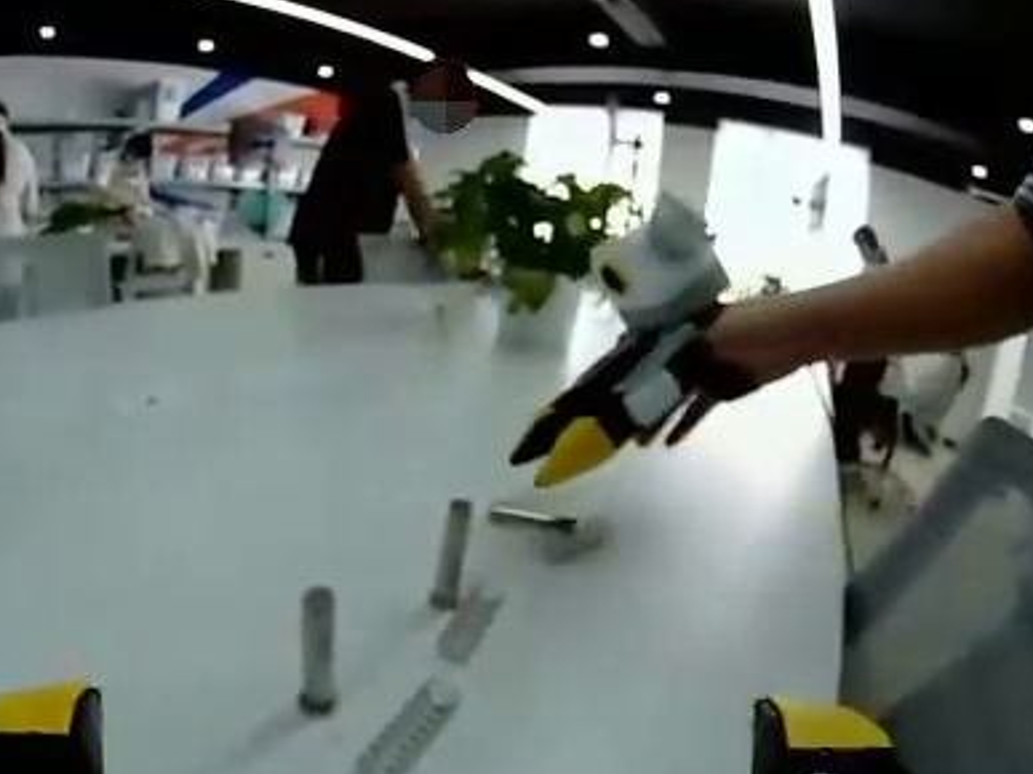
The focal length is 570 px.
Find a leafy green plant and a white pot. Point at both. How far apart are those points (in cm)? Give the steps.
Leafy green plant: pixel (521, 230), depth: about 89.6 cm
White pot: pixel (529, 329), depth: about 90.8 cm
Offset in the image plane: about 17.0 cm
Depth offset = 90.8 - 89.6 = 1.2 cm
Total distance = sqrt(offset in the image plane^2 + depth offset^2) = sqrt(17.0^2 + 1.2^2) = 17.0 cm
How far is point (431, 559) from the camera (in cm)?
32.3
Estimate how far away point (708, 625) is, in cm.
28.3
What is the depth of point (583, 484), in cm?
44.7
